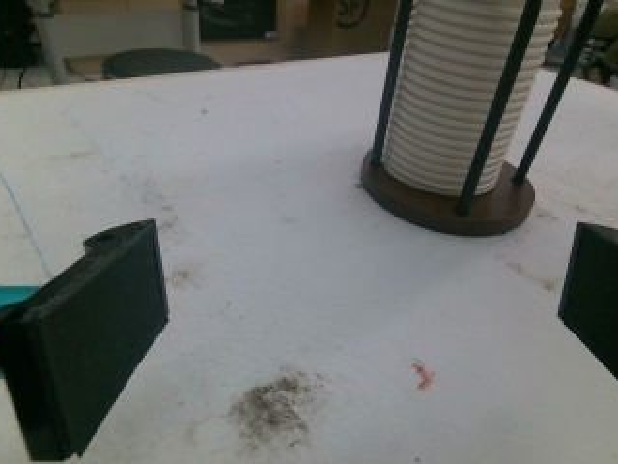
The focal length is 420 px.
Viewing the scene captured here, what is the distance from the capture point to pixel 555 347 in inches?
6.62

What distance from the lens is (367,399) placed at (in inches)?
5.59

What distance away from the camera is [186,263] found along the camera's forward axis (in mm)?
191

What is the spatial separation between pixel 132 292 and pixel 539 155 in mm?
346

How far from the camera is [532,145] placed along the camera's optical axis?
0.245 m

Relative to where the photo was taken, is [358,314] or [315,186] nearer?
[358,314]

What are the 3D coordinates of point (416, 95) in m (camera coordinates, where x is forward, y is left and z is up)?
(0.222, -0.058, 0.073)

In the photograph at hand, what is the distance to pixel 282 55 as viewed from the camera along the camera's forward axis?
107.20 inches

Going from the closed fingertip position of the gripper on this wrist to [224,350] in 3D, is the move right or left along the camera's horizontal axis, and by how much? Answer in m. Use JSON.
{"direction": "left", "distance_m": 0.044}

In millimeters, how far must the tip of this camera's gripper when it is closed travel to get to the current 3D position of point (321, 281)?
77

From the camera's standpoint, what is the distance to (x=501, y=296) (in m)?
0.190

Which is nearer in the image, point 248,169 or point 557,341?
point 557,341

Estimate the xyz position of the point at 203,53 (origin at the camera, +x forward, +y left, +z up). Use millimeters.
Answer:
(2467, 612, 1045)

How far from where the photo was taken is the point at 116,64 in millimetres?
1115

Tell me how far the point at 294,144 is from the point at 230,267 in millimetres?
142

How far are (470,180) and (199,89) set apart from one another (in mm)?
267

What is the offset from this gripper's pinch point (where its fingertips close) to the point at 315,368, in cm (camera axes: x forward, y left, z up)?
(3.8, 1.1, -4.2)

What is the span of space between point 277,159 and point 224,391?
0.176 m

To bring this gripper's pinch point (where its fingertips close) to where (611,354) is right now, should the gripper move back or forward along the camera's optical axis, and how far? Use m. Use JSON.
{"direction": "back", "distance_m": 0.032}

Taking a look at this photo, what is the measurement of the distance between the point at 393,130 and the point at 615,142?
0.274 m

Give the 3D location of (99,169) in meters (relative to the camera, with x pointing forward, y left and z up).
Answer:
(0.251, 0.123, 0.037)

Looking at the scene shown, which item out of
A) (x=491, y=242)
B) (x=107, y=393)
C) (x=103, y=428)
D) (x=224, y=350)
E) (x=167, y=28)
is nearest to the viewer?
(x=107, y=393)

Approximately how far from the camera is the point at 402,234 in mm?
223

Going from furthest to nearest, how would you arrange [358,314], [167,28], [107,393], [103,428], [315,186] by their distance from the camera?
1. [167,28]
2. [315,186]
3. [358,314]
4. [103,428]
5. [107,393]

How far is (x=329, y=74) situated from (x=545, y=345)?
380mm

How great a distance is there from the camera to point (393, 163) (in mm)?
251

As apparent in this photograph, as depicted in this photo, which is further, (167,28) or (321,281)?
(167,28)
